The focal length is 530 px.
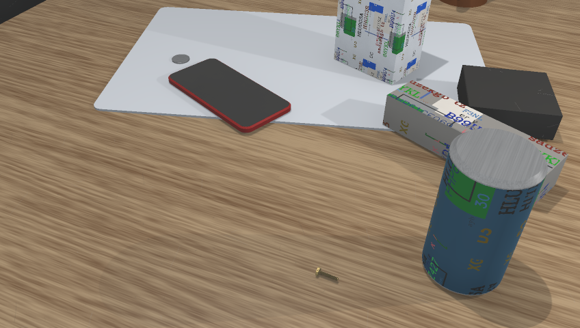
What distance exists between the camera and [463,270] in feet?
1.328

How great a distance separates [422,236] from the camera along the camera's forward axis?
474 millimetres

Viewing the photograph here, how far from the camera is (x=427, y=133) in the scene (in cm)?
55.5

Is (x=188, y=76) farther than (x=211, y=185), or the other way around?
(x=188, y=76)

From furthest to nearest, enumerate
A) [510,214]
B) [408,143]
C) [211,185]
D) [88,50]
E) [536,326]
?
[88,50], [408,143], [211,185], [536,326], [510,214]

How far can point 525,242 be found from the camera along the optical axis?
47.0 centimetres

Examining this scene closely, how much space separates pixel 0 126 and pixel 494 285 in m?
0.530

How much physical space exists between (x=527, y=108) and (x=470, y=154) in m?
0.243

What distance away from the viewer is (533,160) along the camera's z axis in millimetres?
364

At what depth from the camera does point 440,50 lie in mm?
735

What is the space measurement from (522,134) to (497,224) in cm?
18.7

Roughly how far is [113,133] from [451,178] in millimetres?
373

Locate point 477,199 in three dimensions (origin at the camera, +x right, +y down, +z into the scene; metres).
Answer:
(0.127, 0.024, 0.362)

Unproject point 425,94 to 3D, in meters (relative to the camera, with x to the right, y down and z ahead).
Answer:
(0.146, -0.075, 0.574)

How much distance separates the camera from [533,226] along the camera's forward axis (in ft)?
1.592

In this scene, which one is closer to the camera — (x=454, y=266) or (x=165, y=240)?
(x=454, y=266)

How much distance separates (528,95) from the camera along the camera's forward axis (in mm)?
589

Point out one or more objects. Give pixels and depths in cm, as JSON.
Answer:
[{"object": "coin", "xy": [180, 59], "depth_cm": 70.4}, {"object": "phone", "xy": [230, 95], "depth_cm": 62.6}, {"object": "box", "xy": [511, 98], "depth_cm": 58.3}, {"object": "can", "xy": [481, 209], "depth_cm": 36.4}]
